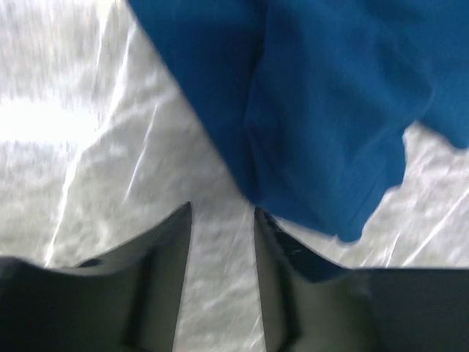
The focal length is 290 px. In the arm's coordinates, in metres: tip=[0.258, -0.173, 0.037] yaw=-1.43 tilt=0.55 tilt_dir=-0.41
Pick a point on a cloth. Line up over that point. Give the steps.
Cloth: at (319, 149)
Spot straight below the gripper: (209, 188)
Gap right in the picture ≈ 0.047 m
Gap up in the picture ≈ 0.033 m
Picture right, in the arm's axes = (cos(yaw), sin(yaw)) = (cos(-1.43), sin(-1.43)) = (0.140, -0.990)
Picture up, in the arm's axes = (-sin(yaw), cos(yaw)) = (0.990, 0.140)
Move = gap right × picture right + gap up × picture up = 0.047 × (0.140, -0.990) + 0.033 × (0.990, 0.140) = (0.039, -0.042) m
Target = tip + move = (0.258, -0.173) + (0.039, -0.042) = (0.297, -0.215) m
Length of the move = √(0.039² + (-0.042)²) = 0.057 m
Lined up before moving (within 0.02 m)? 0.057 ≥ 0.02, so no
